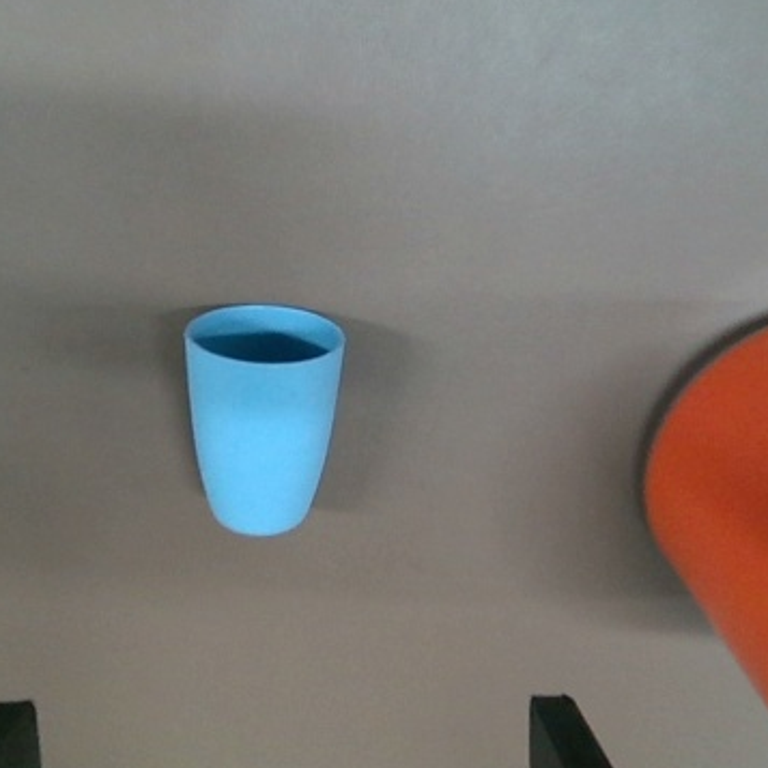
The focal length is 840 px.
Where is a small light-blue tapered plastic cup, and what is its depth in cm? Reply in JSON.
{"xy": [233, 399], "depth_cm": 39.5}
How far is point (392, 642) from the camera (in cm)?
52.2
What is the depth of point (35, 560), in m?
0.506
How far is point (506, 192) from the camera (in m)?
0.413
